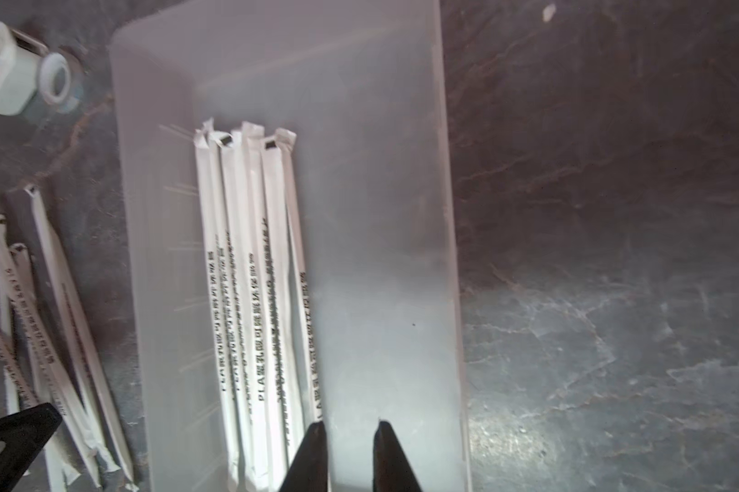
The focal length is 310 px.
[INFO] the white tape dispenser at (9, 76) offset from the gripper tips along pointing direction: 231 millimetres.
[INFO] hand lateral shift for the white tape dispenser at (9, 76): Left: 285 millimetres.
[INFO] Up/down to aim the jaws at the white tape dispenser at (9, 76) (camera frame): Up.
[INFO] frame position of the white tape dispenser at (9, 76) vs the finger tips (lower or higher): Higher.
